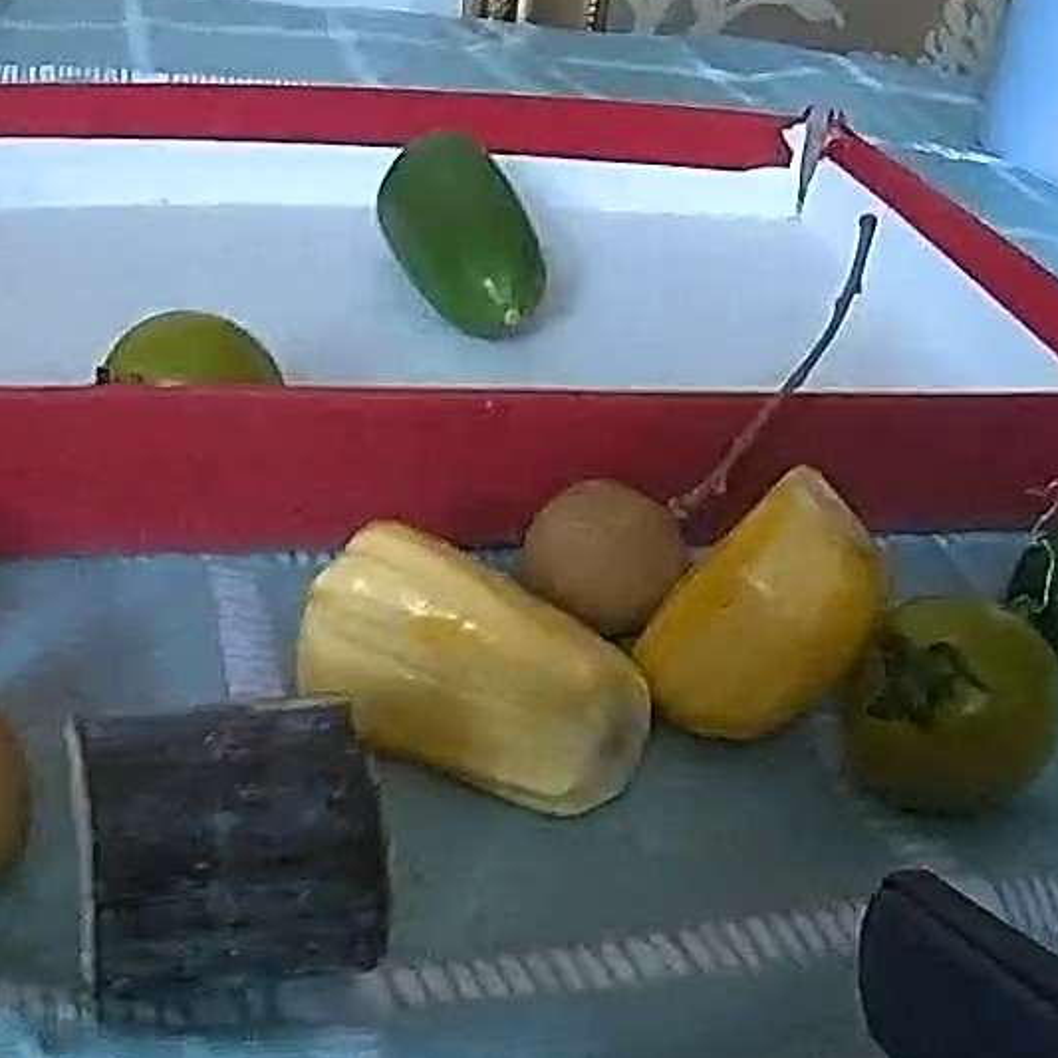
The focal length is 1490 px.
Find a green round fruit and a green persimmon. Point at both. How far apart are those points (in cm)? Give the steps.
Green round fruit: pixel (189, 352), depth ≈ 25.1 cm
Green persimmon: pixel (951, 729), depth ≈ 20.2 cm
Difference in the image plane ≈ 12.9 cm
Depth difference = 25.1 - 20.2 = 4.9 cm
Total distance = sqrt(difference in the image plane^2 + depth difference^2) = sqrt(12.9^2 + 4.9^2) = 13.8 cm
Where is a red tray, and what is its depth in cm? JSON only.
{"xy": [209, 481], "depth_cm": 24.5}
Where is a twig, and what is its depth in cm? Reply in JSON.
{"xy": [767, 411], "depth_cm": 25.9}
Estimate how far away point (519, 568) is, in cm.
26.4
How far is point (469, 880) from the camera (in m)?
0.196
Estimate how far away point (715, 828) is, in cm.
20.9
